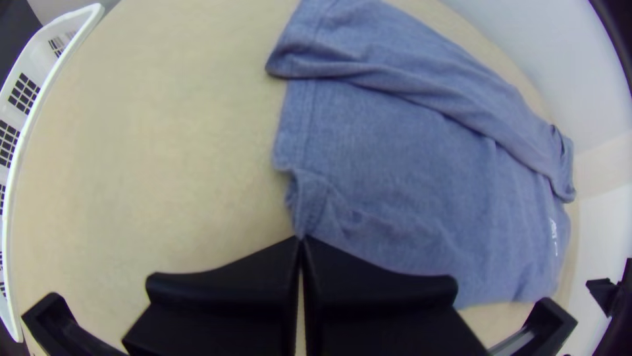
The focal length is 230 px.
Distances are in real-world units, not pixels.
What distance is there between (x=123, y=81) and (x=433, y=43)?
327mm

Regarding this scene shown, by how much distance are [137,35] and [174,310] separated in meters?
0.255

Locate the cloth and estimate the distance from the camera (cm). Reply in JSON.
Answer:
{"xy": [409, 178], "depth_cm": 15.2}

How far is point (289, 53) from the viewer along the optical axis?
0.509 feet

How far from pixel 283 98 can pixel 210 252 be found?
11.6cm

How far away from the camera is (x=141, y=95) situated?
141 mm

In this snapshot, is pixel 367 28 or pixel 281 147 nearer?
pixel 281 147

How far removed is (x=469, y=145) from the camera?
6.73 inches

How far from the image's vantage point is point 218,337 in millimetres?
33

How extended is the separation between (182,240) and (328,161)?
0.352 ft

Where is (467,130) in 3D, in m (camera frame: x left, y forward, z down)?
(-0.164, 0.174, -0.050)

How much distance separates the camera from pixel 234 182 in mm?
140

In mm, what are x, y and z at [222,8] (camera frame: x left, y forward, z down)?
(78, 171, -175)

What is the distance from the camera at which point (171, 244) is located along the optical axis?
125mm

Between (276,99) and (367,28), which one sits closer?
(276,99)

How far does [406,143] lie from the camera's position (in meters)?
0.158

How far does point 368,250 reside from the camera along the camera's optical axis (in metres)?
0.141

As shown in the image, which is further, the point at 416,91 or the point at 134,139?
the point at 416,91
